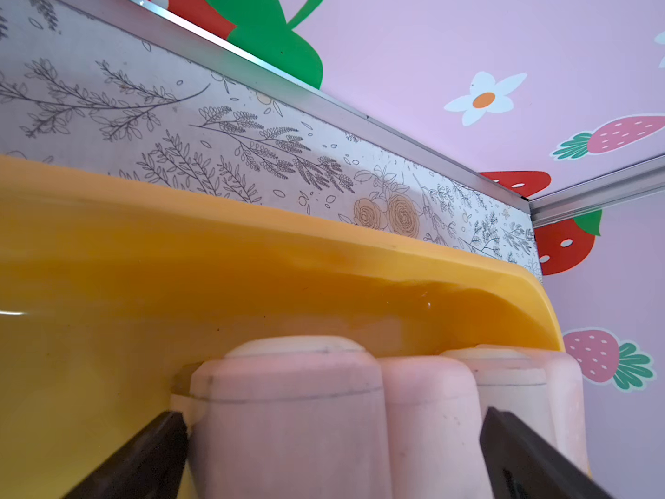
The estimated depth of the yellow box located at (85, 271) from the camera is 10.7 cm.
The estimated depth of the spot at pixel (84, 74) from the camera is 14.6 cm.
The estimated depth of the spot at pixel (151, 463) from the camera is 7.9 cm.
The estimated depth of the spot at pixel (499, 299) from the camera is 22.9 cm.
The estimated depth of the spot at pixel (507, 136) from the camera is 33.4 cm.
